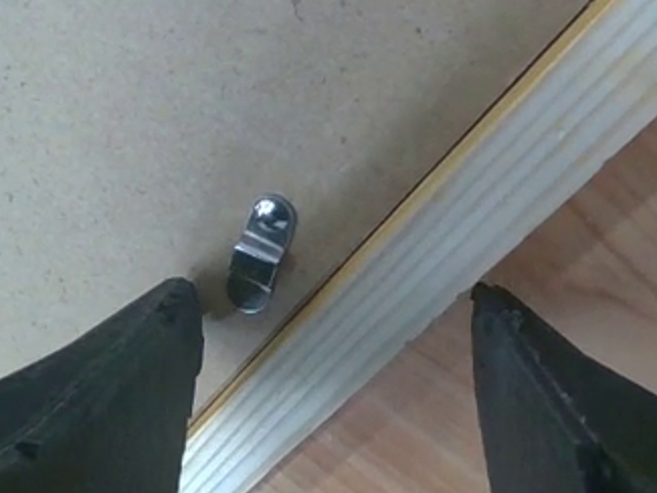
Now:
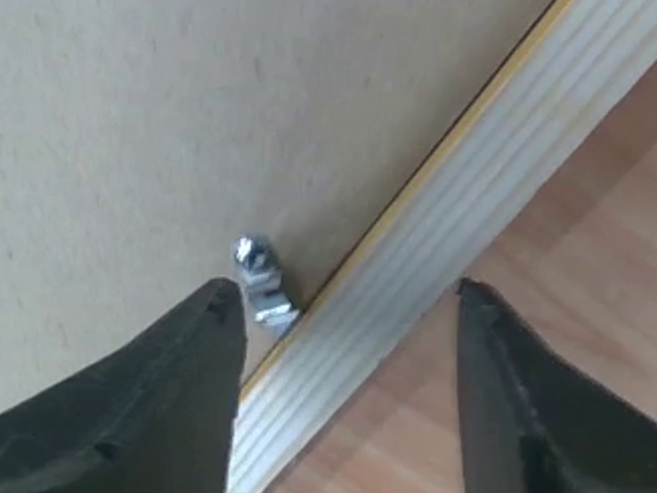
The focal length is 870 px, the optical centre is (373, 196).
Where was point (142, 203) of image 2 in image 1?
[168, 142]
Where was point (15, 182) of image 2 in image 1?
[27, 113]
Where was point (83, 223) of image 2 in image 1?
[102, 162]
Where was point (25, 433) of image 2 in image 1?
on the gripper
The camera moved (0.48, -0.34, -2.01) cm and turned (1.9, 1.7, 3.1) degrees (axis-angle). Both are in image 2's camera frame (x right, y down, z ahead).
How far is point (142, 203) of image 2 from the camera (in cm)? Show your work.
Match in image 1: (168, 142)
Lens distortion: small
Without the rotation = (168, 142) rotated by (-1.9, -1.7, -3.1) degrees = (139, 183)
Parallax in y = 183 - 203 = -20 px
Pixels from centre = 183 - 196 = -13 px
Depth = (focal length × move down - pixels from centre × move ahead) / parallax = (870 × (-0.34) - (-13) × (-2.01)) / (-20) = (-295.8 - 26.13) / (-20) = -321.93 / (-20) = 16.1 cm
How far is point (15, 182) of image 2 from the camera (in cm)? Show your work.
Match in image 1: (27, 113)
Lens distortion: small
Without the rotation = (27, 113) rotated by (-1.9, -1.7, -3.1) degrees = (-6, 161)
Parallax in x = -6 - 15 = -21 px
Pixels from centre = -6 - 373 = -379 px
Depth = (focal length × move right - pixels from centre × move ahead) / parallax = (870 × 0.48 - (-379) × (-2.01)) / (-21) = (417.6 - 761.79) / (-21) = -344.19 / (-21) = 16.4 cm
